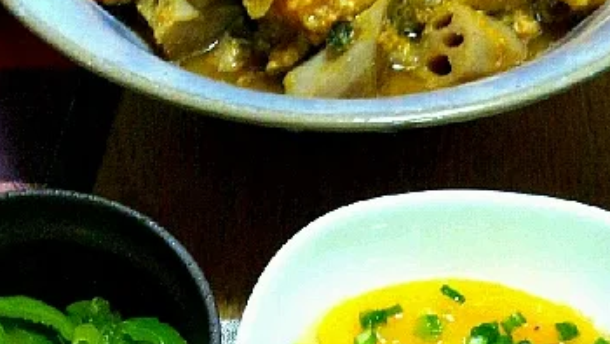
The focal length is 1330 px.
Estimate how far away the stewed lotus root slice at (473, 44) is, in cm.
46.0
